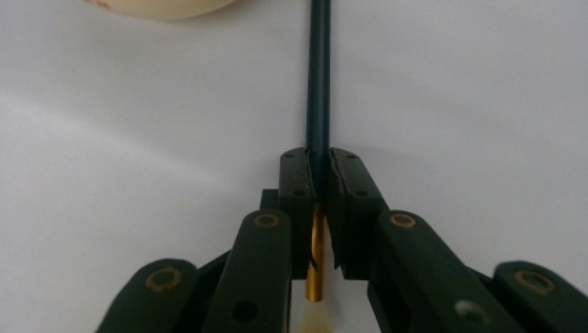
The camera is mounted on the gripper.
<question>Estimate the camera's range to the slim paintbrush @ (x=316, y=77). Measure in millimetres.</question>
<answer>Looks like 102 mm.</answer>
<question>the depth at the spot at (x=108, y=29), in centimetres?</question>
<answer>Depth: 10.5 cm.</answer>
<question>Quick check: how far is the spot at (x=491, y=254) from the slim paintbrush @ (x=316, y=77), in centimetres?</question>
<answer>Somewhere around 9.2 cm.</answer>
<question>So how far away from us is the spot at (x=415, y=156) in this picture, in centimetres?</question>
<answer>Somewhere near 10.8 cm.</answer>
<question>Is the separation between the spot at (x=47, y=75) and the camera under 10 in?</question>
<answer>Yes</answer>
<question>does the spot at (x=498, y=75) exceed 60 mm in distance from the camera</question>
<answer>Yes</answer>
